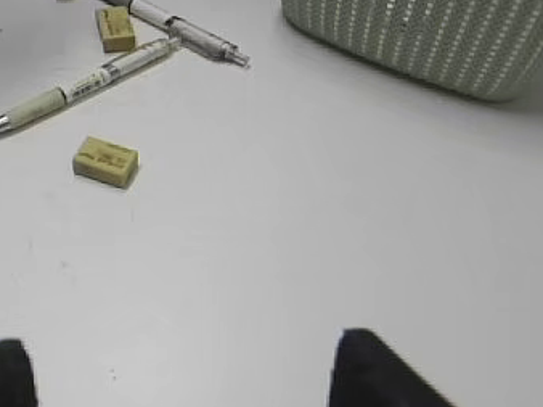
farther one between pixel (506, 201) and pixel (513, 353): pixel (506, 201)
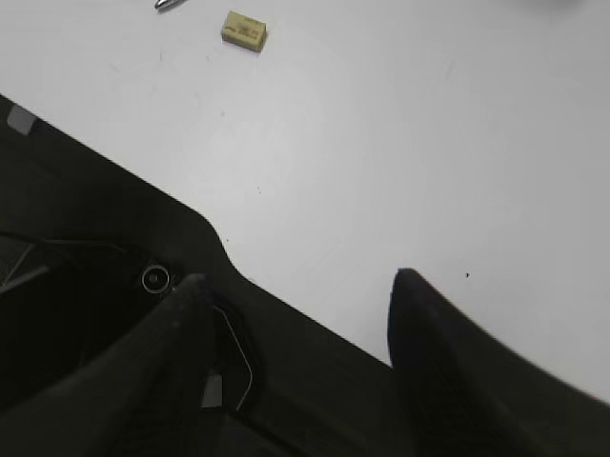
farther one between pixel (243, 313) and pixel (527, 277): pixel (243, 313)
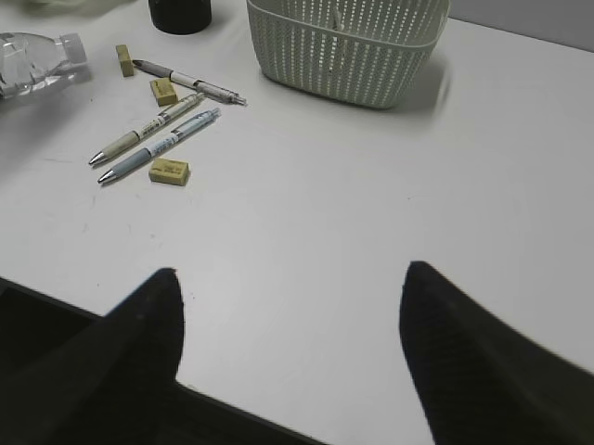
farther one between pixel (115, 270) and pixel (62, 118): pixel (62, 118)
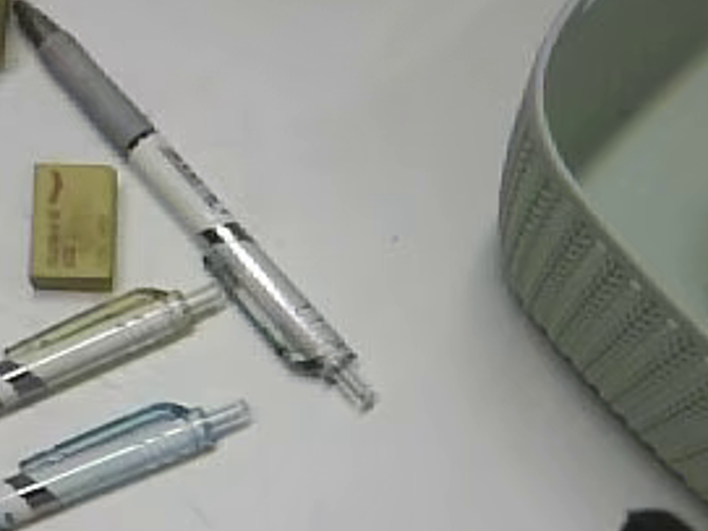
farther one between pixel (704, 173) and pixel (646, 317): pixel (704, 173)
